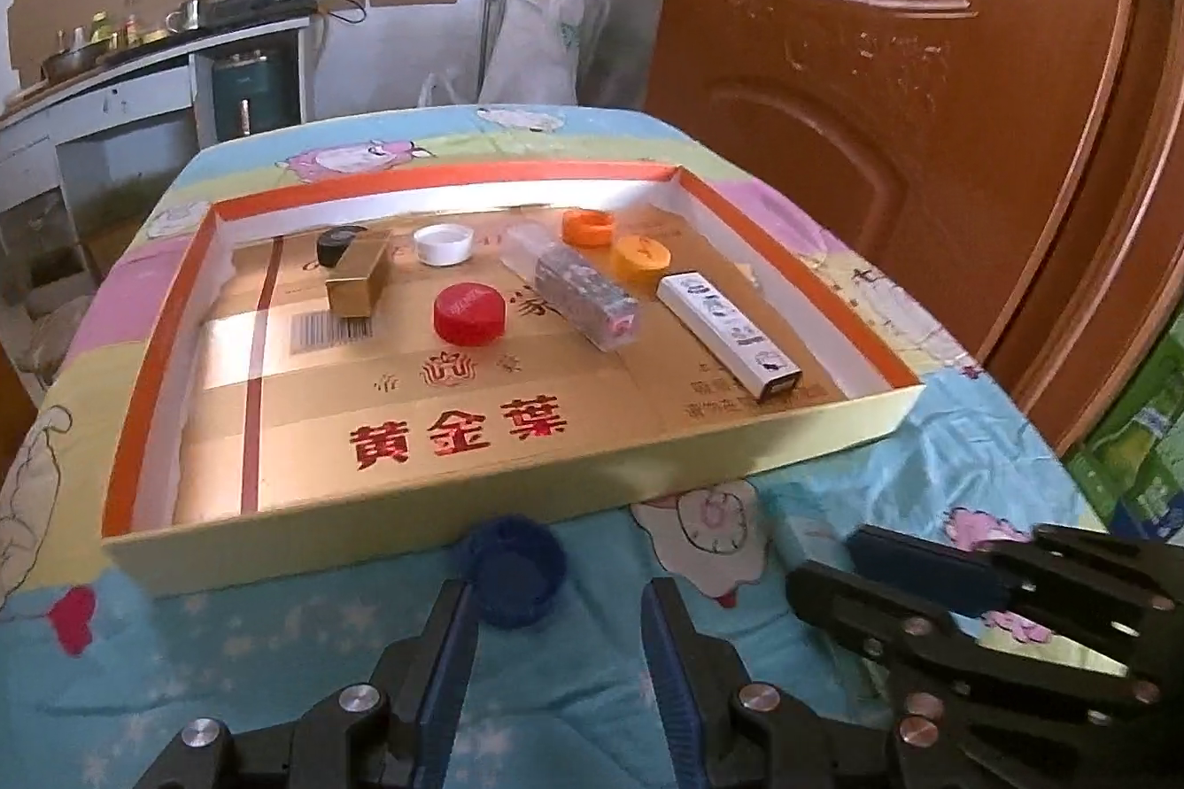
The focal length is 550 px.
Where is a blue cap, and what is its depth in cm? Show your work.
Position in the image: (512, 570)
Opposite edges: (489, 520), (540, 620)
Size in the image = √((540 − 489)² + (620 − 520)²) = 112 px
Real size ≈ 3.1 cm
Distance = focal length × real size / size in the image = 550 × 3.1 / 112 = 15.2 cm
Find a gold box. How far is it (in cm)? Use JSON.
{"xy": [359, 284], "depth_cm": 20.3}
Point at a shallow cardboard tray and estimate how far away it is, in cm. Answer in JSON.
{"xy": [451, 496], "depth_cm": 14.0}
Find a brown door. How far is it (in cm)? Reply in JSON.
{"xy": [924, 57], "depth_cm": 40.7}
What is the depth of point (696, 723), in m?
0.07
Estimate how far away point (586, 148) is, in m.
0.44
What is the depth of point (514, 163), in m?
0.29
